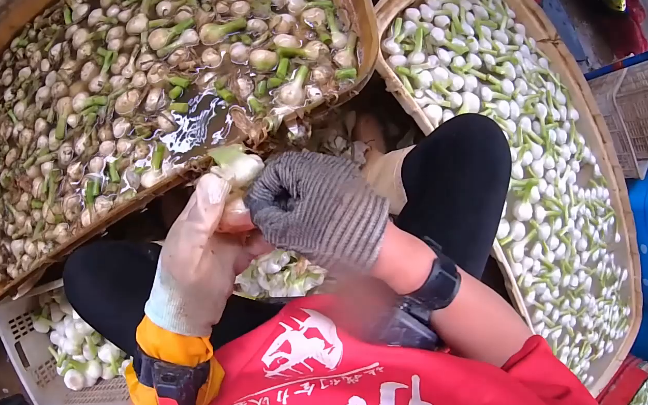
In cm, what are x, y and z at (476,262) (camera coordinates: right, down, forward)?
(22.3, 8.3, 42.1)

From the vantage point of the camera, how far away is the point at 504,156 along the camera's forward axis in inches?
16.10

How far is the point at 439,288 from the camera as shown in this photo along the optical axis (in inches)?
9.58

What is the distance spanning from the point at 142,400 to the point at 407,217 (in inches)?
16.14

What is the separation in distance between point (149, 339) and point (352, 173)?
8.45 inches

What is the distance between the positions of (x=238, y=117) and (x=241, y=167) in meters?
0.352

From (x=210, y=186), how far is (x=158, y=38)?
51.3 cm

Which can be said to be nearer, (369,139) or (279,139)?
(279,139)

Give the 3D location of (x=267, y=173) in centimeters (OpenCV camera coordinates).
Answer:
(-4.4, -2.3, 24.7)

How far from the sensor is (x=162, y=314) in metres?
0.220

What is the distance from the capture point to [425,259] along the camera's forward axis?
0.249 meters

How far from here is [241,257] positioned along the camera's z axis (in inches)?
11.49

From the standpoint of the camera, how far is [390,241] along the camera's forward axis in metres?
0.255

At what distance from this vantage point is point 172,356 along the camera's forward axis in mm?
226

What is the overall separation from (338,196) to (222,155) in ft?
0.355

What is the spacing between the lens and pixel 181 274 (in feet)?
0.707

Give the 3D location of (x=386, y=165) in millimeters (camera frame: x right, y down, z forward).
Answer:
(131, -78, 660)

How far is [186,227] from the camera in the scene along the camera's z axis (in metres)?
0.224

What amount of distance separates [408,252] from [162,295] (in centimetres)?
19.9
